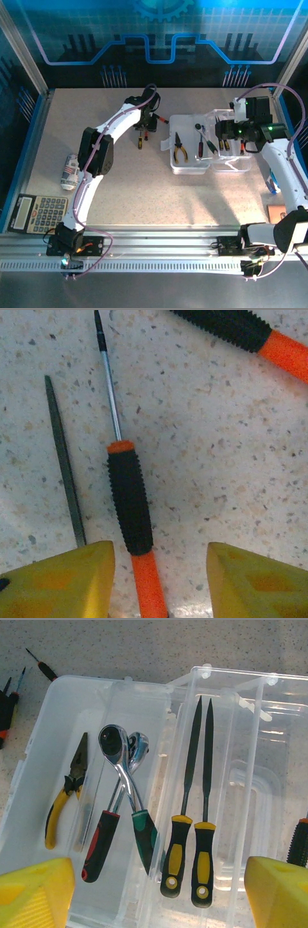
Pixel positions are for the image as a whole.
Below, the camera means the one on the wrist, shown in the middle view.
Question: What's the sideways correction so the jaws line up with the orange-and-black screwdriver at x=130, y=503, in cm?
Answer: left 1.2 centimetres

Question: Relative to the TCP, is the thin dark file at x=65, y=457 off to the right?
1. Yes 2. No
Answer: 2.

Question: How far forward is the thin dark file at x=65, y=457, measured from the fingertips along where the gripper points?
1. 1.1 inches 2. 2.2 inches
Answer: 1.

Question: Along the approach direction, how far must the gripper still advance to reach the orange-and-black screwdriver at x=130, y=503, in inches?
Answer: 0.6 inches

